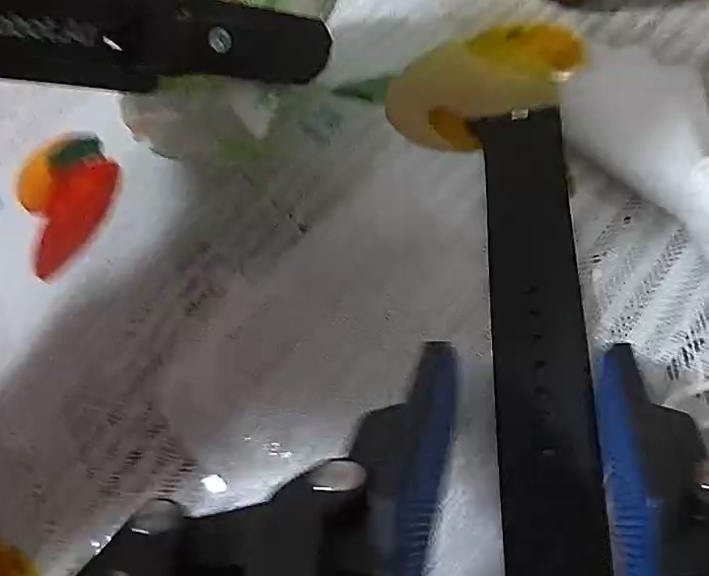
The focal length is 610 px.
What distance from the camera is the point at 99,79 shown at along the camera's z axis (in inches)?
3.91

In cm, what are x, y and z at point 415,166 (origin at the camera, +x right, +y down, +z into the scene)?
(1.7, -3.4, 16.9)

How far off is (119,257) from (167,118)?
5.7 cm

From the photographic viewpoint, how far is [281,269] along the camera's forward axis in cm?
16.9

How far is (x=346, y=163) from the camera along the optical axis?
0.586 ft

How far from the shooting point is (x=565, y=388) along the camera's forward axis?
12.0 centimetres

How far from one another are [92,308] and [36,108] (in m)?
0.149

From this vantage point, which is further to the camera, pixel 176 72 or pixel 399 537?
pixel 176 72

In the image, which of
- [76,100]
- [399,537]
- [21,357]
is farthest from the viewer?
[76,100]

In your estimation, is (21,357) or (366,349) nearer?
(366,349)

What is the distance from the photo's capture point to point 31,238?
22.8cm

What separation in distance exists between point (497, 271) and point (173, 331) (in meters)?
0.096

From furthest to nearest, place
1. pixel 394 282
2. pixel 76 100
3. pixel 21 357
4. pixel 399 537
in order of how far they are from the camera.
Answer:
1. pixel 76 100
2. pixel 21 357
3. pixel 394 282
4. pixel 399 537

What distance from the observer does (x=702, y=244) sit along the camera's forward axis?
4.65 inches

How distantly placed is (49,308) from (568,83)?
192 mm

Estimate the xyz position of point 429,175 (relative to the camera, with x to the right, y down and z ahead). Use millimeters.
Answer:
(20, -31, 165)

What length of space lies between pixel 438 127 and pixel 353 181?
1.17 inches

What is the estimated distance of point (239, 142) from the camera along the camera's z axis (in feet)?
0.542

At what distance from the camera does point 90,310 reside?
0.635ft

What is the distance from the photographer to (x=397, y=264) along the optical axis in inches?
6.13

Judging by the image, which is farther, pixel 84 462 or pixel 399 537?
pixel 84 462

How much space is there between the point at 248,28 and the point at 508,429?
10.9cm

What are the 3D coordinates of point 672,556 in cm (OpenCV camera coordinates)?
(3.8, 3.6, 6.5)
